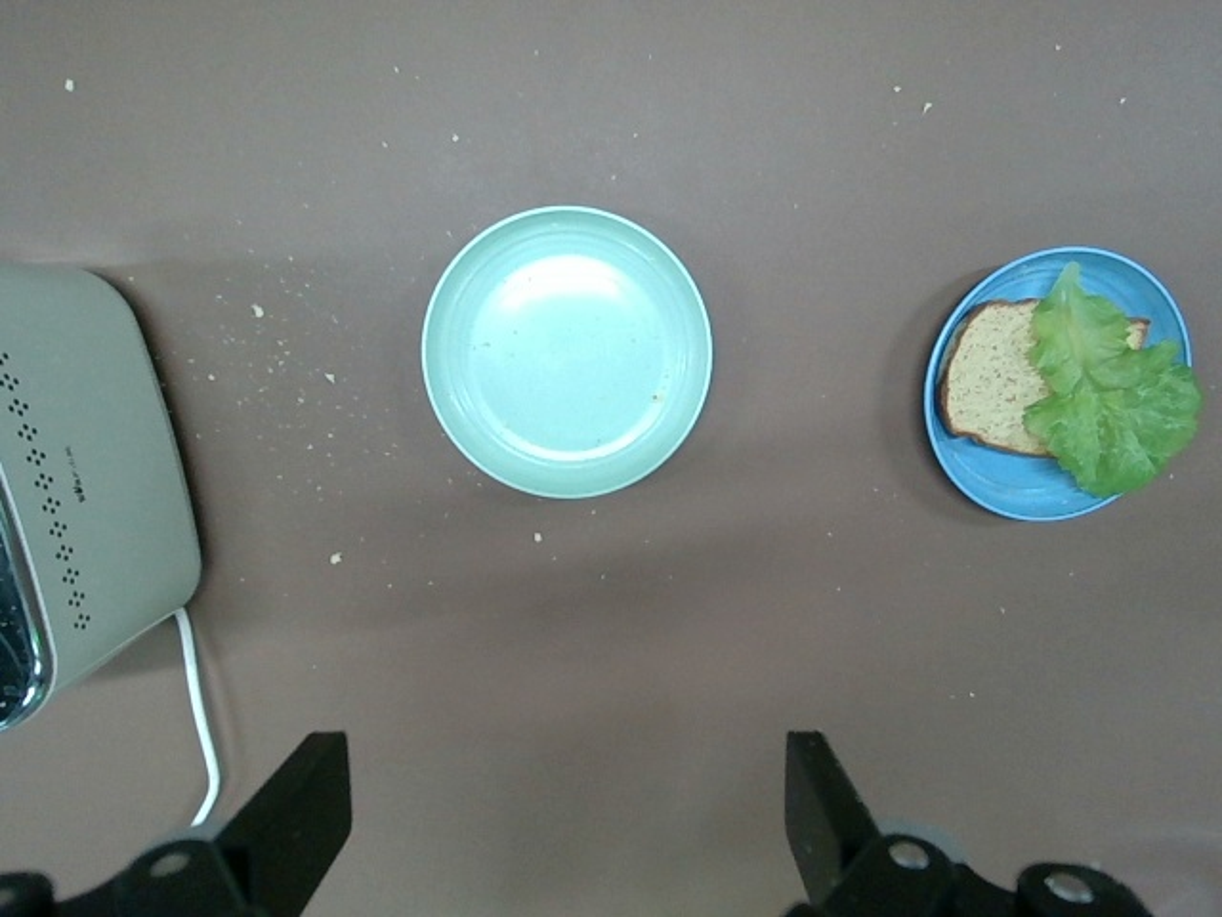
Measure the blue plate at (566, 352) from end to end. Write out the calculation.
Actual size ≈ 19.9 cm
Opposite edges: (567, 207), (567, 497)
Size in pixels = 497 - 207 = 290 px
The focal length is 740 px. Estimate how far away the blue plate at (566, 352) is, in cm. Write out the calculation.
Distance = focal length × actual size / size in pixels = 740 × 19.9 / 290 = 50.8 cm
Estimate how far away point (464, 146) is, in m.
0.497
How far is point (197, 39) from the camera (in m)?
0.475
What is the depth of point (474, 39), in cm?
48.5
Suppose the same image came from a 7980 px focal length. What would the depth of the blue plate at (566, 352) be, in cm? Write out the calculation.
Distance = focal length × actual size / size in pixels = 7980 × 19.9 / 290 = 547.6 cm
